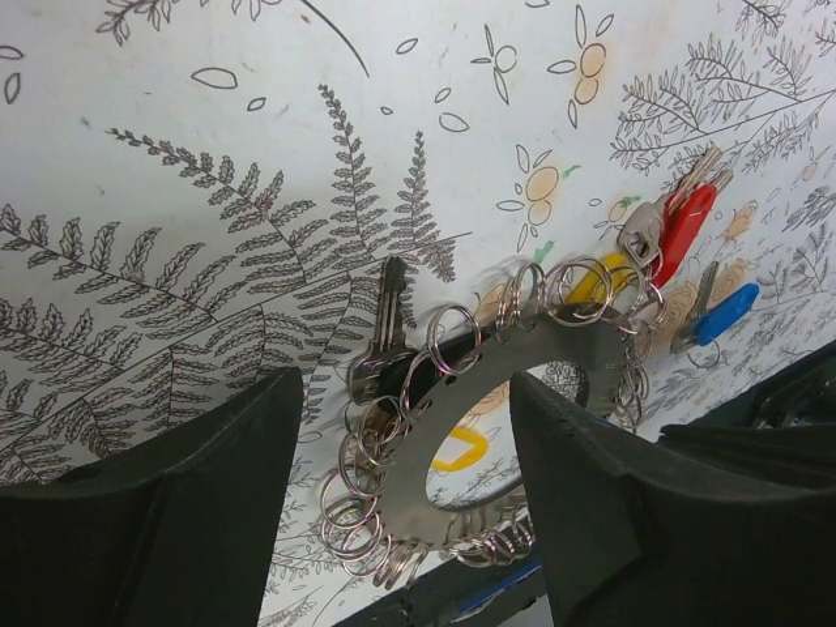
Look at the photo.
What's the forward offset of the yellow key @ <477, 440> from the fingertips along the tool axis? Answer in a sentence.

The approach-axis offset between the TCP and the yellow key @ <477, 440> is 1.8 centimetres.

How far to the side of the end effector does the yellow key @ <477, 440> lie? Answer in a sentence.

Compared with the fingertips, the yellow key @ <477, 440> sits off to the side by 3.1 centimetres right.

